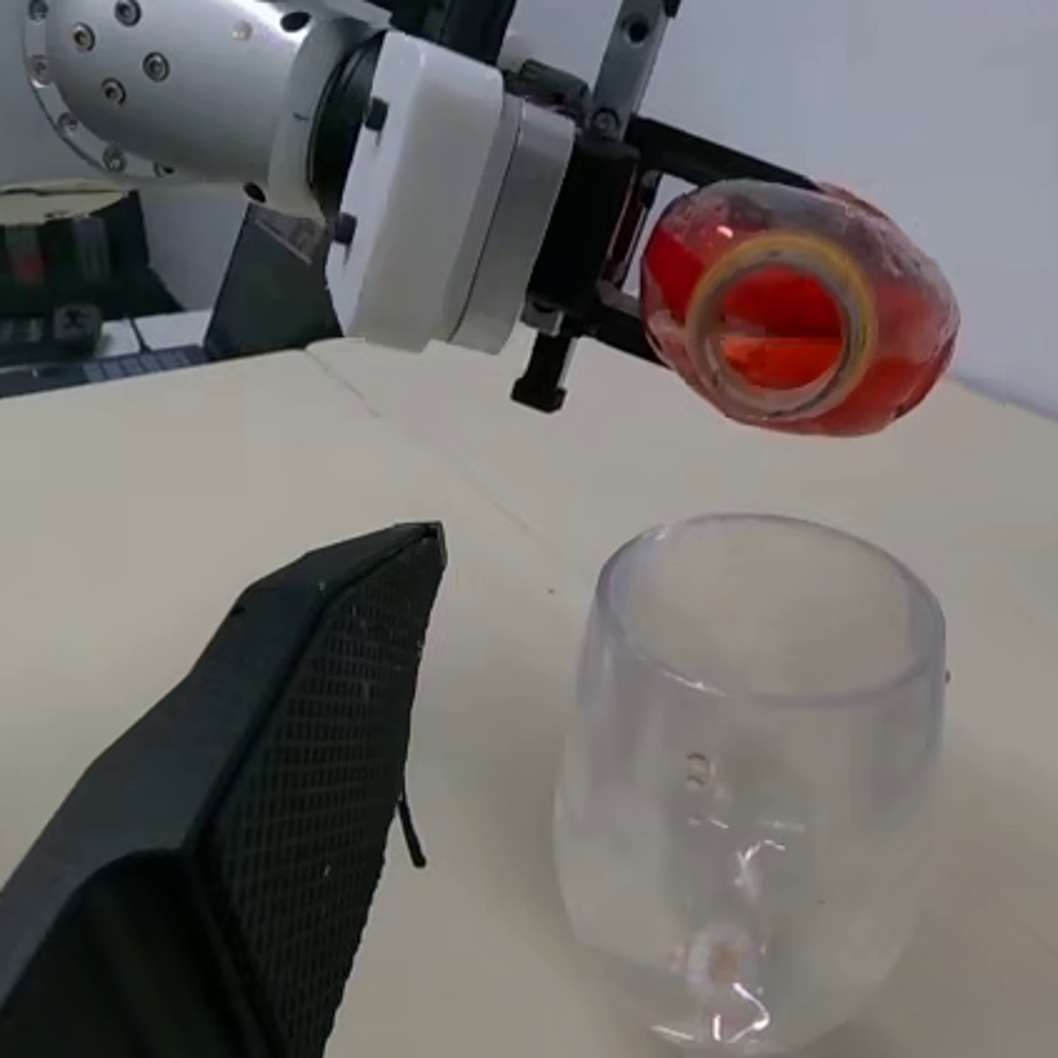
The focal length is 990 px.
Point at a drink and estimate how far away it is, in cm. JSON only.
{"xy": [796, 323], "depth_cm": 17.6}
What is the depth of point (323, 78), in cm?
21.2
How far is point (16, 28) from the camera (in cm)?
21.6
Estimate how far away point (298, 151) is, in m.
0.217
